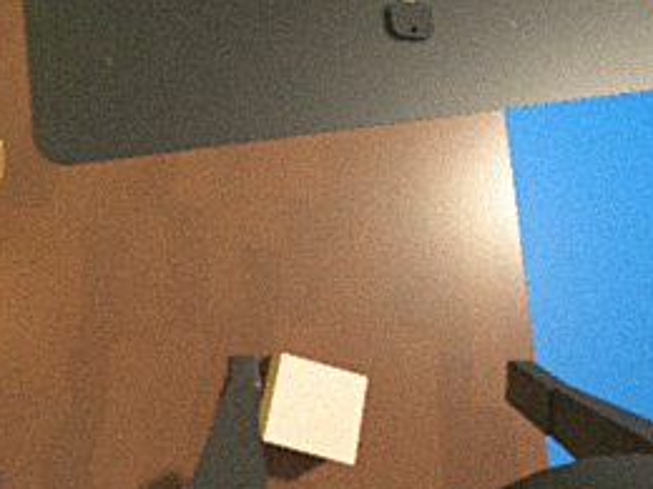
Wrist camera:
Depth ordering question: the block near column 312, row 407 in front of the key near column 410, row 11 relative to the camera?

Yes

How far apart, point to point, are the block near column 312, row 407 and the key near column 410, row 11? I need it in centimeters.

20.8 cm

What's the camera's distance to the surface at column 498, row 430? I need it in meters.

0.239 m

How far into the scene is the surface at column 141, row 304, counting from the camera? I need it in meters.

0.201 m

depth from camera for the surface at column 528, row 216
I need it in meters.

1.272 m

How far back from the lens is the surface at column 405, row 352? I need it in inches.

9.2 in

